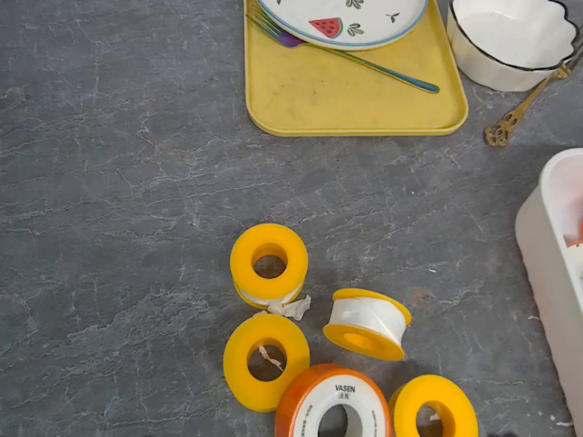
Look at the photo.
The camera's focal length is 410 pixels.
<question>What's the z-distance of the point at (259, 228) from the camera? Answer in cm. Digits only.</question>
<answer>32.5</answer>
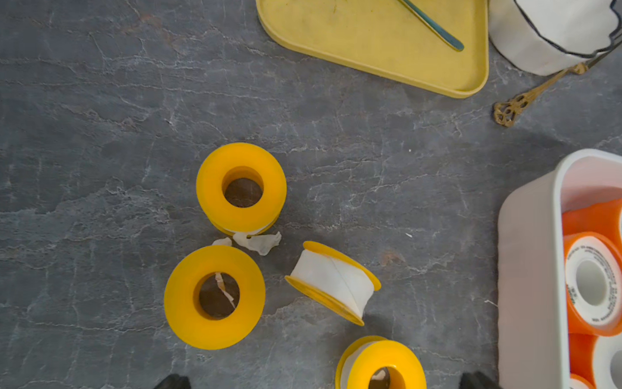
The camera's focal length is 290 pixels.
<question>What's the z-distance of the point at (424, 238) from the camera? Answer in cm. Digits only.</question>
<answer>23.9</answer>
